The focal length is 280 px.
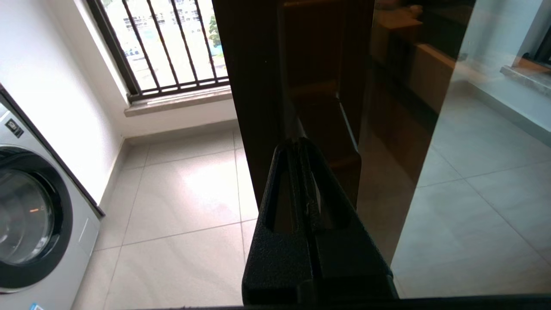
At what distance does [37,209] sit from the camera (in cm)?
102.6

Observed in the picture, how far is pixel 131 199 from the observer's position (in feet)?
5.117

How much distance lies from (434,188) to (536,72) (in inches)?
39.25

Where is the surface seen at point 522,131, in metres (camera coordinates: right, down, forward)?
(1.492, -0.157, 1.634)

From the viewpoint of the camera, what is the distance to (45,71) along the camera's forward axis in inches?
49.03

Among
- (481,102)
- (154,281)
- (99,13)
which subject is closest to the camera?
(154,281)

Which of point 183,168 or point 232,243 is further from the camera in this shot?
point 183,168

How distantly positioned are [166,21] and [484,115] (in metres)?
2.071

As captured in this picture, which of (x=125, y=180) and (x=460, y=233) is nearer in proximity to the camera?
(x=460, y=233)

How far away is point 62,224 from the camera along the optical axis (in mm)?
1086

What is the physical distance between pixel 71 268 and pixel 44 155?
1.574ft

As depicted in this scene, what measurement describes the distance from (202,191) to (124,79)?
36.06 inches

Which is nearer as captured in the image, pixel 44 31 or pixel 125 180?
pixel 44 31

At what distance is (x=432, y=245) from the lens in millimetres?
1164

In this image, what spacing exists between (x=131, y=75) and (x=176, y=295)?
4.415ft

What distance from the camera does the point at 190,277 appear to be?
3.850 ft

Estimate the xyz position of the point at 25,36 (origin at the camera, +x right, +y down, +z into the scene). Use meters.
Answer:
(-1.093, -0.524, 1.172)

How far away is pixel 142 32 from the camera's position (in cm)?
158.8

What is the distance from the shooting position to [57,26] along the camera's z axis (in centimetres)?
138.8

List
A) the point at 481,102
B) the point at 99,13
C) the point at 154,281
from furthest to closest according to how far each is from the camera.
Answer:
1. the point at 481,102
2. the point at 99,13
3. the point at 154,281

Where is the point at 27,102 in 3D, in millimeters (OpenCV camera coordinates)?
(-1029, -226, 1114)

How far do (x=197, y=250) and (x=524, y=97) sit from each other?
207.0 cm

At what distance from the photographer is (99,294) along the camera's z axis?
1161 millimetres
